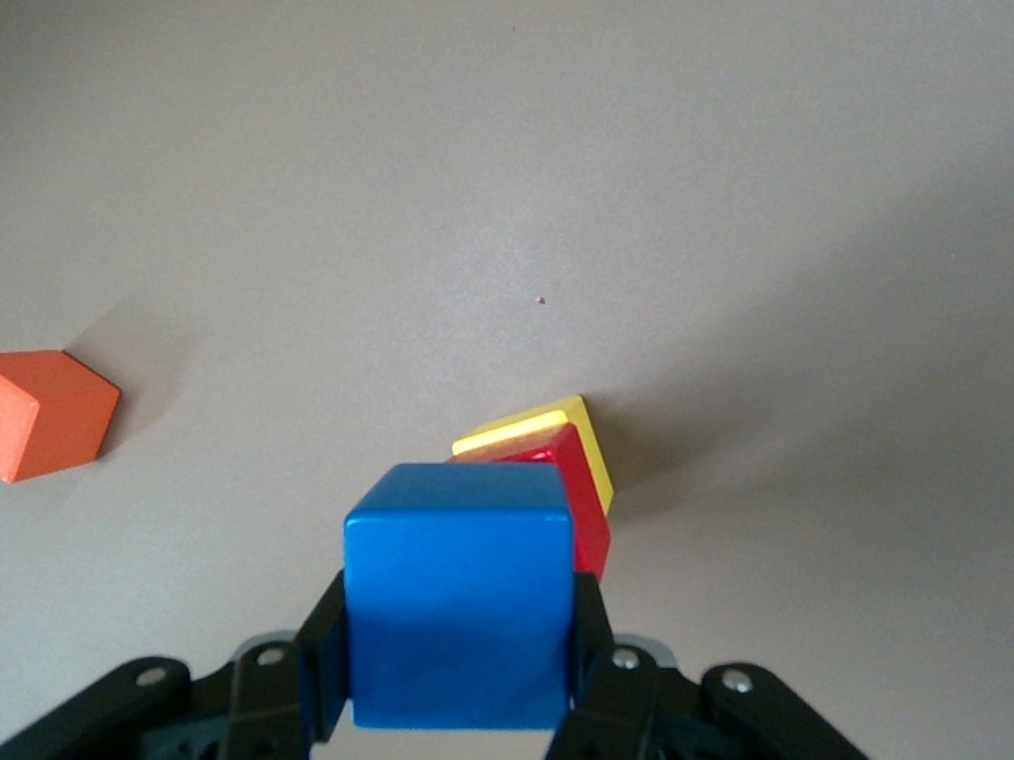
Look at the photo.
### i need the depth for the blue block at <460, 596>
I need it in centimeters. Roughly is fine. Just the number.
13

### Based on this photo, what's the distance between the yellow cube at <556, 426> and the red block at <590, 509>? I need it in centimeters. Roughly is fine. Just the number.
3

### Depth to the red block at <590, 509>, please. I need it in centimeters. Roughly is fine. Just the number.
21

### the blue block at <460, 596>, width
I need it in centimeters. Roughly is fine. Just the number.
5

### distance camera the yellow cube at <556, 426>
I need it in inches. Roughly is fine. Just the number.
9

